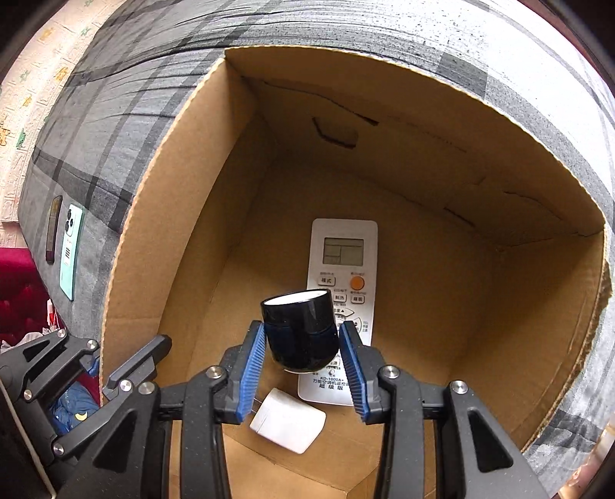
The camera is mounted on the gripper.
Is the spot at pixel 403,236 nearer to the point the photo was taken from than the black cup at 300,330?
No.
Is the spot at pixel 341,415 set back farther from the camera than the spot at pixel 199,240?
Yes.
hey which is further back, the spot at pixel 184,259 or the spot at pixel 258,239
spot at pixel 258,239
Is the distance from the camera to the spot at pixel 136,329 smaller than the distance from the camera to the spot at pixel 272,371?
Yes.
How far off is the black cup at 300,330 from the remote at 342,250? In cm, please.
7.2
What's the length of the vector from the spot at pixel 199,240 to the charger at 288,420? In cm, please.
14.8
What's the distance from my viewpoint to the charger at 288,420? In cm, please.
15.4
